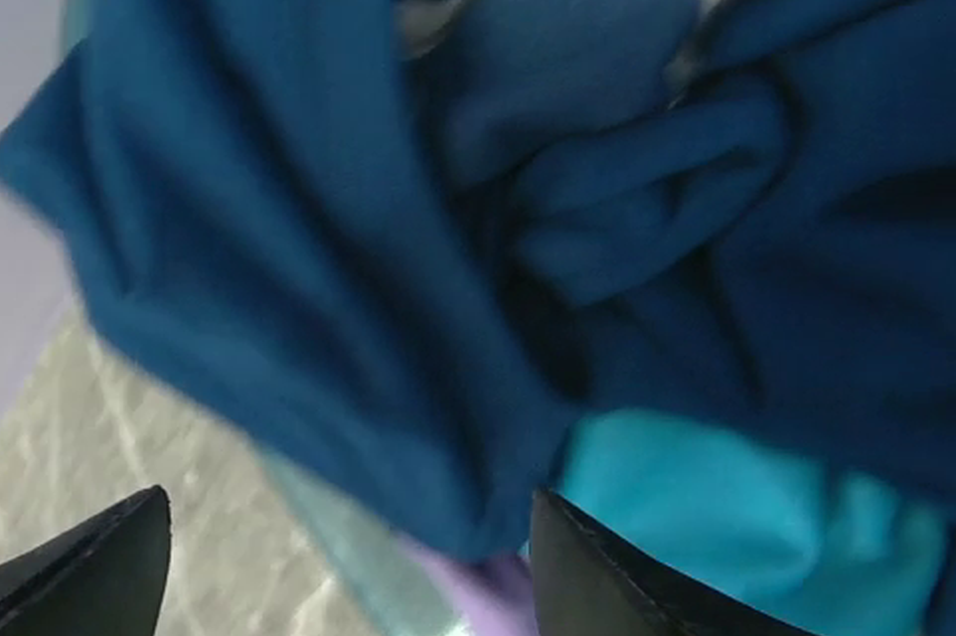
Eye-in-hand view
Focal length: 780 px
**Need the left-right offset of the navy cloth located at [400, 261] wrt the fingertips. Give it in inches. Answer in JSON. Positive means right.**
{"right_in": 0.4}

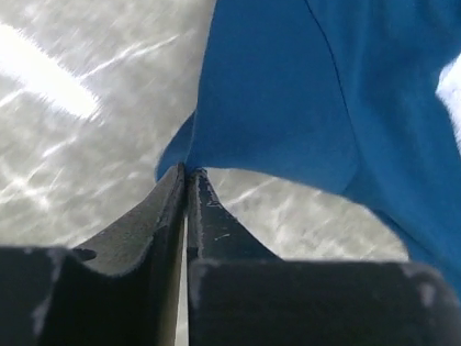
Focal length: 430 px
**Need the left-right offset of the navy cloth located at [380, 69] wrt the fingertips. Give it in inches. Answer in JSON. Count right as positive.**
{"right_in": 5.3}

